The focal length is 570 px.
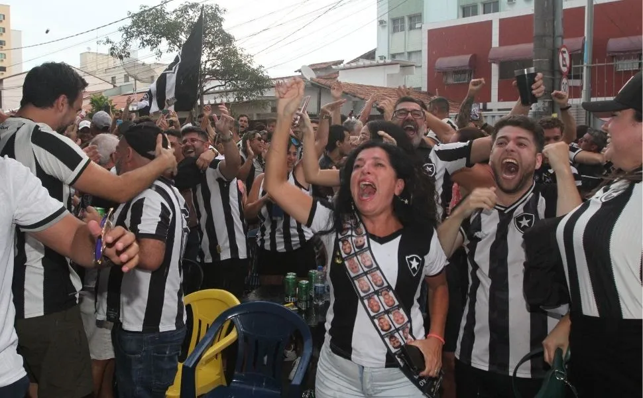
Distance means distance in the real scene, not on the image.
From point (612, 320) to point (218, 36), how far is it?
25.8 m

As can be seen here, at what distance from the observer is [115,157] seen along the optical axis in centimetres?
476

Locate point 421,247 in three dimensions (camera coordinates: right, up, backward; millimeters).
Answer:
(489, -236, -2805)

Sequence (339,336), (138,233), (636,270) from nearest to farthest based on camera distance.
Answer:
(636,270) < (339,336) < (138,233)

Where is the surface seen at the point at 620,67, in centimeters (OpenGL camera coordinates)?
(1260, 555, -2412)

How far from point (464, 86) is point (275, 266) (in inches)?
1022

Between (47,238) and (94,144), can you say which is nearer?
(47,238)

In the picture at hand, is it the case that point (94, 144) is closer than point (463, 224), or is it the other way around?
point (463, 224)

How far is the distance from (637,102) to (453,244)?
3.84ft

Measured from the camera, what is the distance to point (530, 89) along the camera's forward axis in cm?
459

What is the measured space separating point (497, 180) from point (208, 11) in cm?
2430

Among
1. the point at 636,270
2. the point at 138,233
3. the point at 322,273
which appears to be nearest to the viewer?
the point at 636,270

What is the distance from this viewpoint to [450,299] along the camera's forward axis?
3.92m

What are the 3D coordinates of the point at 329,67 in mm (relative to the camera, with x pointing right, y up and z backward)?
(564, 8951, -38906)

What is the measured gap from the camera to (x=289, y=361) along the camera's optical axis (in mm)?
5293

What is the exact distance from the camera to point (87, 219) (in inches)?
94.8

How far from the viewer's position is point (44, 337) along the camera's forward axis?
9.74 feet

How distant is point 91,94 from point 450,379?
44.8 metres

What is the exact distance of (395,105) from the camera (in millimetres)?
5270

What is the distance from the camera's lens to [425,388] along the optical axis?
272 cm

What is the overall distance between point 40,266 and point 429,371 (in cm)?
204

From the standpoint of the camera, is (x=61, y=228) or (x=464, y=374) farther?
(x=464, y=374)

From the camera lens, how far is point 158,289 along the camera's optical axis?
3.51 m
